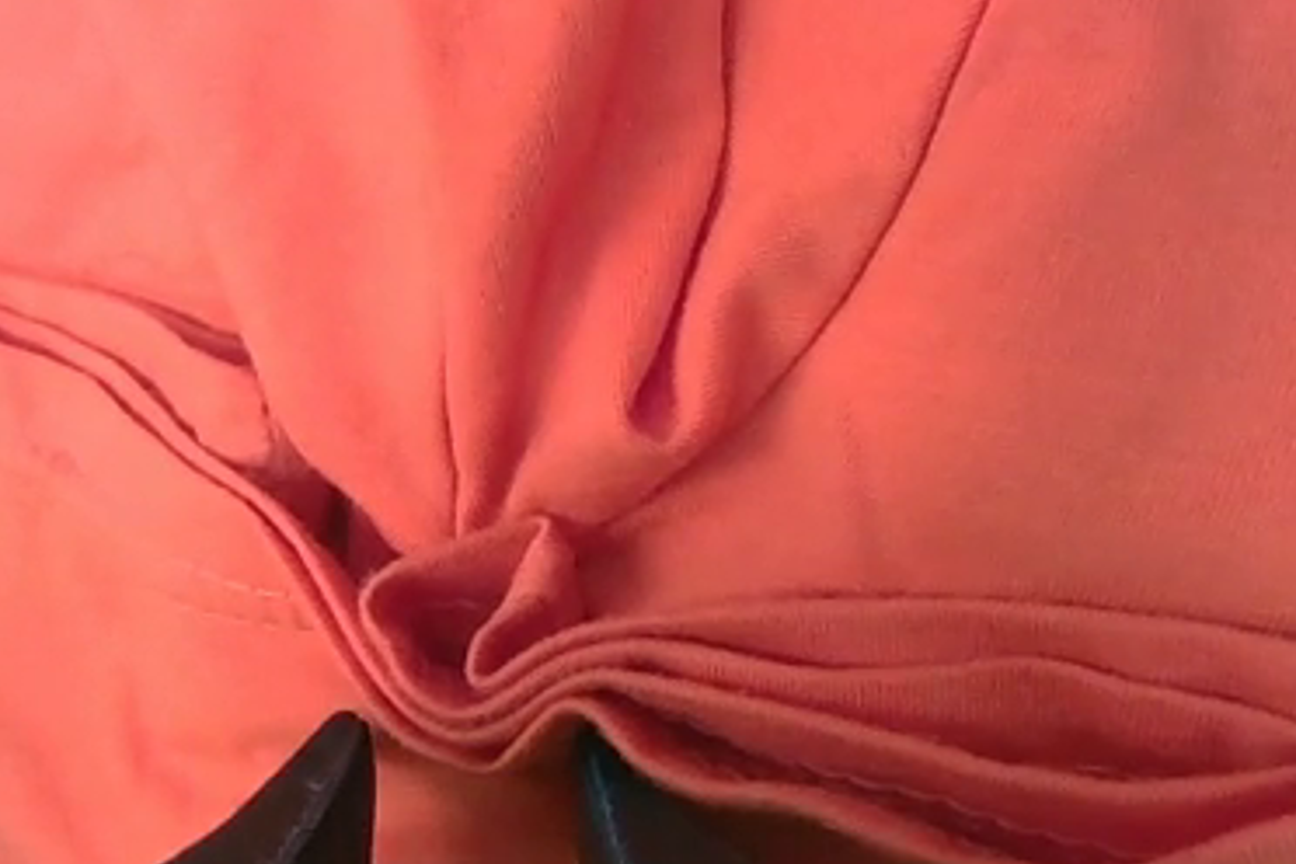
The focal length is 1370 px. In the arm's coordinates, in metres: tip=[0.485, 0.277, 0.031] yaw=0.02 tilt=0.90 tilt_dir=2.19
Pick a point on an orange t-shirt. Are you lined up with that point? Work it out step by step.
Orange t-shirt: at (970, 242)
Spot straight below the gripper: (469, 742)
Offset right in the picture ≈ 0.051 m
Offset up in the picture ≈ 0.051 m
Picture right, in the arm's axes = (cos(yaw), sin(yaw)) = (cos(0.02), sin(0.02)) = (1.000, 0.020)
Picture up, in the arm's axes = (-sin(yaw), cos(yaw)) = (-0.020, 1.000)
Move = offset right × picture right + offset up × picture up = 0.051 × (1.000, 0.020) + 0.051 × (-0.020, 1.000) = (0.050, 0.052) m
New position = tip + move = (0.485, 0.277) + (0.050, 0.052) = (0.535, 0.329) m
Length of the move = √(0.050² + 0.052²) = 0.072 m
Lined up (within 0.02 m)? 0.072 ≥ 0.02, so no
